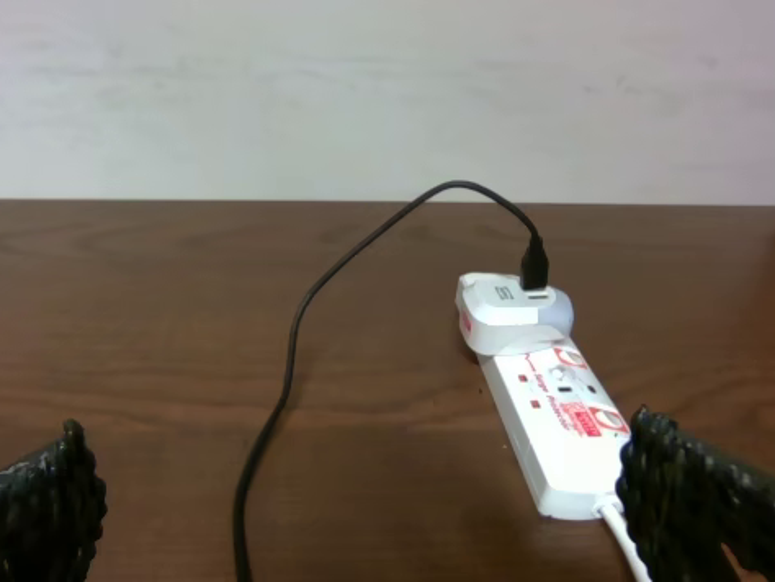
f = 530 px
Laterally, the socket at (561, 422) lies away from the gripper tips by 118 millimetres to the right.
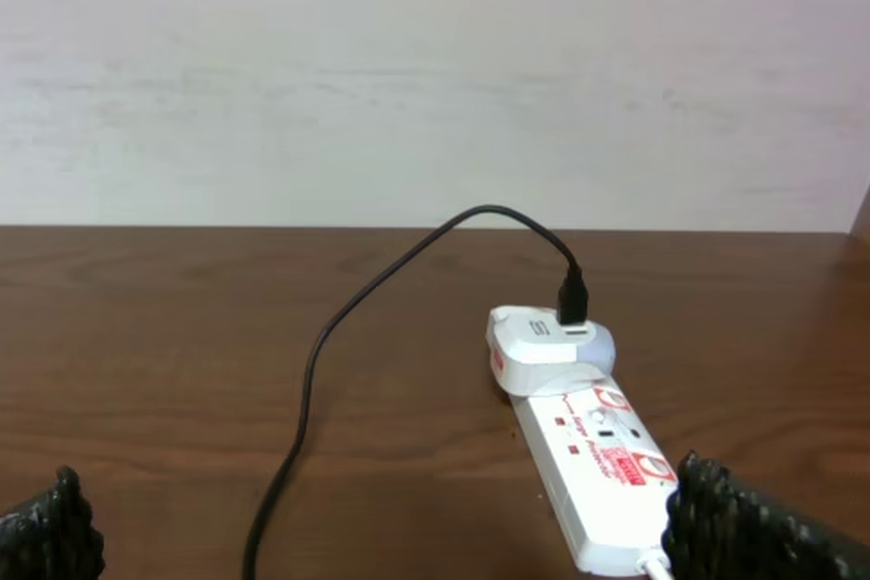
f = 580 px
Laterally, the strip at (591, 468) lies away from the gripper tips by 113 millimetres to the right.
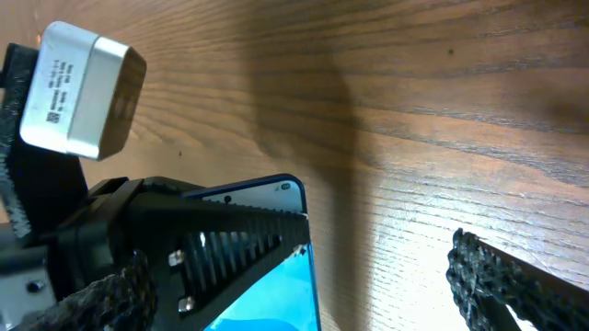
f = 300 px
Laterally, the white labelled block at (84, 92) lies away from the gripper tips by 71 millimetres to the left.
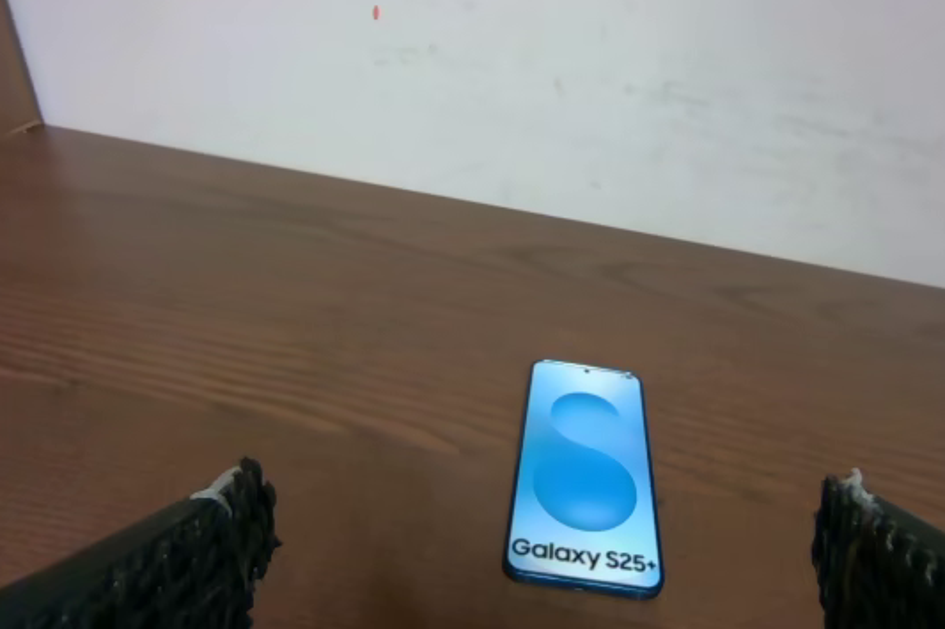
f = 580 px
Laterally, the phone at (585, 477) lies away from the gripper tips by 20 millimetres to the right.
